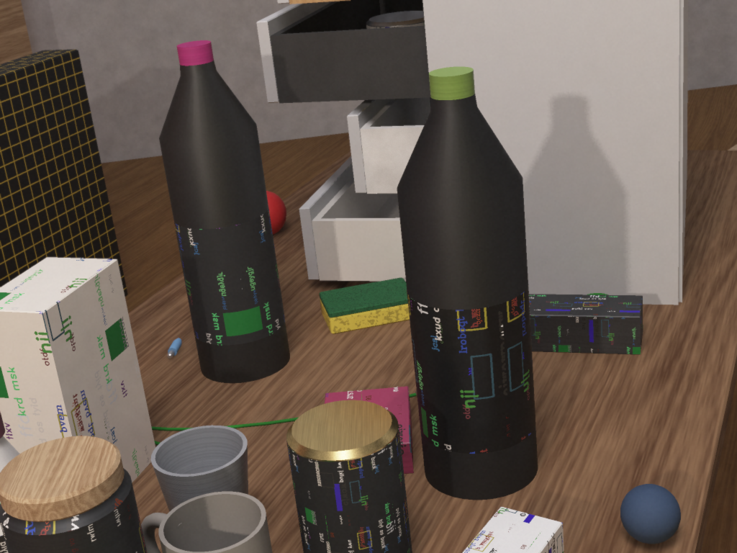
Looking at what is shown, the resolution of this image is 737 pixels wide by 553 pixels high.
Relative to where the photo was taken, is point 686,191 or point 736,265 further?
point 686,191

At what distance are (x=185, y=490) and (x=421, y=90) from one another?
0.518 metres

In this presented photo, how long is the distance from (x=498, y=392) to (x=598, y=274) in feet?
1.175

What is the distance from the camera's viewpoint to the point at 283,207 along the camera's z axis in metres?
1.390

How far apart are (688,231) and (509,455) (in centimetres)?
56.9

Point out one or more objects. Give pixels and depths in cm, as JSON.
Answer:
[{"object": "ball", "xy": [650, 513], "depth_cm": 71.9}]

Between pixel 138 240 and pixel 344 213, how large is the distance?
7.553ft

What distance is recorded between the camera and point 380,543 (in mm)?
708

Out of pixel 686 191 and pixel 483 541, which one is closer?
pixel 483 541

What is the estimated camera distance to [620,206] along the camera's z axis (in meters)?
1.062

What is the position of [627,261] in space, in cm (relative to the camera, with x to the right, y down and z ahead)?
(25.7, -1.5, 108.2)

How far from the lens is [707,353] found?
0.985 metres

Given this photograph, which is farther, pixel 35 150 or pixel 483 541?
pixel 35 150

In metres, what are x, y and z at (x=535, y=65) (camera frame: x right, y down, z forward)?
(0.158, -0.200, 1.031)

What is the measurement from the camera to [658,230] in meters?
1.061

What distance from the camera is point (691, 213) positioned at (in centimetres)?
132.0

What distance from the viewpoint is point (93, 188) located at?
285.8cm

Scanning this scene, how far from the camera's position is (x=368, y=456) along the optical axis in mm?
683
